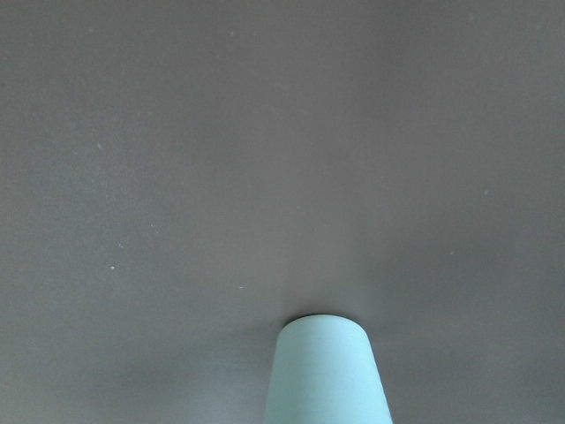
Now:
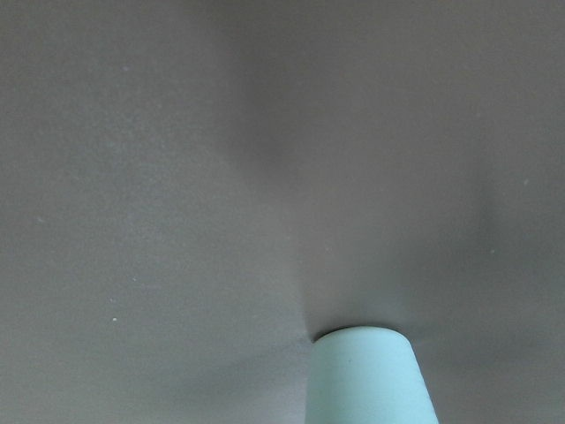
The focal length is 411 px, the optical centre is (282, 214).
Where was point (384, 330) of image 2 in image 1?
[349, 322]
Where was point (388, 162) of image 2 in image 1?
[397, 148]
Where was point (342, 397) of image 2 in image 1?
[306, 369]
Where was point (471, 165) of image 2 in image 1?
[456, 164]
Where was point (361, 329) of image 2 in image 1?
[327, 318]
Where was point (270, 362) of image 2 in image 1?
[231, 347]
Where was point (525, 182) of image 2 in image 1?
[491, 189]
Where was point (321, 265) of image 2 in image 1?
[315, 239]
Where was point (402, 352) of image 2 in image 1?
[360, 344]
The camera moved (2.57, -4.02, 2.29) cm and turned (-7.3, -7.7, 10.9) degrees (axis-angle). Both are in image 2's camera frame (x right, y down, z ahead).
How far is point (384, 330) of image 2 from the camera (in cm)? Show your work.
Same point in image 1: (349, 322)
Lens distortion: small
With the camera's turn undone = (349, 322) rotated by (7.3, 7.7, -10.9) degrees = (420, 251)
Parallax in y = 251 - 330 = -79 px
Pixels from centre = 251 - 214 = 37 px
Depth = (focal length × move down - pixels from centre × move ahead) / parallax = (411 × (-4.02) - 37 × 2.29) / (-79) = (-1652.22 - 84.73) / (-79) = -1736.95 / (-79) = 22.0 cm
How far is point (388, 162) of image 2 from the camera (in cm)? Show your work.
Same point in image 1: (397, 148)
Lens distortion: small
With the camera's turn undone = (397, 148) rotated by (7.3, 7.7, -10.9) degrees = (443, 60)
Parallax in y = 60 - 162 = -102 px
Pixels from centre = 60 - 214 = -154 px
Depth = (focal length × move down - pixels from centre × move ahead) / parallax = (411 × (-4.02) - (-154) × 2.29) / (-102) = (-1652.22 - (-352.66)) / (-102) = -1299.56 / (-102) = 12.7 cm
